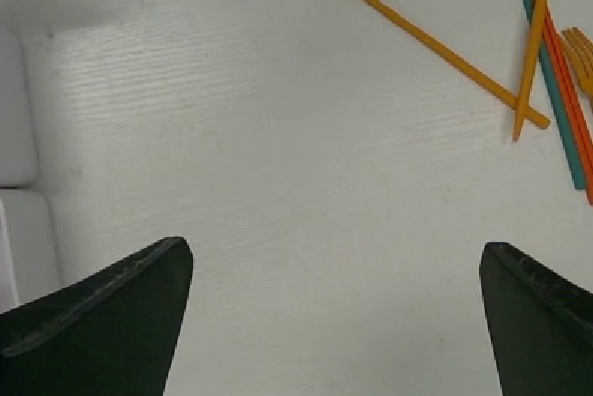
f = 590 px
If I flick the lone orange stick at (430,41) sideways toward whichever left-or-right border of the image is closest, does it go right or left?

right

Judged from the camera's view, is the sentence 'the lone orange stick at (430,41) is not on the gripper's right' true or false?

false

